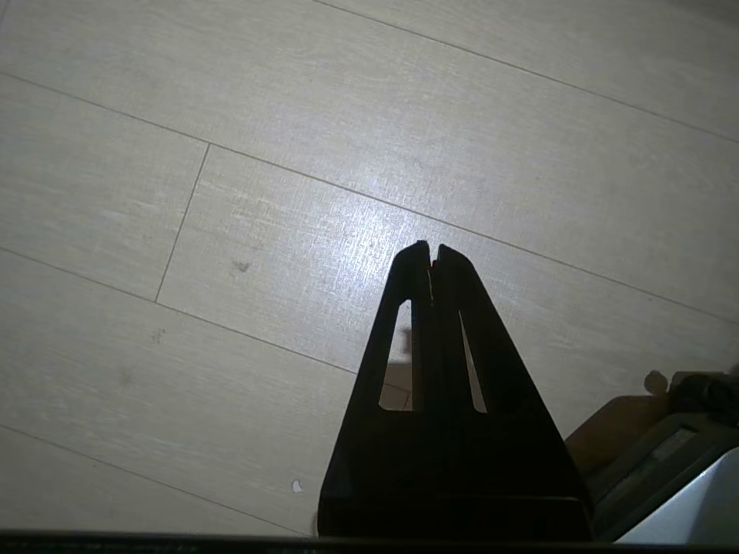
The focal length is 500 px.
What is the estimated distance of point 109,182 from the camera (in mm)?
603

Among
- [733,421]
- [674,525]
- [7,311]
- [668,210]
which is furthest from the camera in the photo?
[7,311]

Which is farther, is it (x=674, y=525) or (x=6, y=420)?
(x=6, y=420)

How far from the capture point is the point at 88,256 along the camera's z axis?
60.4 cm

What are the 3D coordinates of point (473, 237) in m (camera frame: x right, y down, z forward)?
(0.120, -0.046, 0.577)

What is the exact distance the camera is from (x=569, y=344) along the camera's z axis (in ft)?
1.869

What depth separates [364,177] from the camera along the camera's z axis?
1.917 feet

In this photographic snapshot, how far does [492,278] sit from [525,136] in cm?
16.9

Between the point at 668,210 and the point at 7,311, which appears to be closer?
the point at 668,210

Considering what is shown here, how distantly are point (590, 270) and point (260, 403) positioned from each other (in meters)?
0.414

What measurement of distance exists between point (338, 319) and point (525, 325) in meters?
0.217

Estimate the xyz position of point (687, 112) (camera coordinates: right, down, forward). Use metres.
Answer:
(0.367, -0.190, 0.564)

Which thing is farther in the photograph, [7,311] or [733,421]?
[7,311]

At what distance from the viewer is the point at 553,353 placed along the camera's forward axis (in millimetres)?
571

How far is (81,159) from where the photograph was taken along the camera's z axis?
0.606 m

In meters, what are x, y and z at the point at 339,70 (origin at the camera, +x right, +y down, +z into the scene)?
(-0.035, -0.241, 0.588)

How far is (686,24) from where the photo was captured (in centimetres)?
56.5

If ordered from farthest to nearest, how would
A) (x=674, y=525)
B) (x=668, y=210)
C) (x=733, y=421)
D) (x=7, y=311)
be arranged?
1. (x=7, y=311)
2. (x=668, y=210)
3. (x=733, y=421)
4. (x=674, y=525)

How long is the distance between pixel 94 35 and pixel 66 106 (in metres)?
0.090

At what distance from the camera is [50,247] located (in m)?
0.608

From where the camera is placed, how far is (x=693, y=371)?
22.08 inches

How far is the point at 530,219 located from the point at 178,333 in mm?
432

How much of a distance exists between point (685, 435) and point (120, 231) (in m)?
0.606
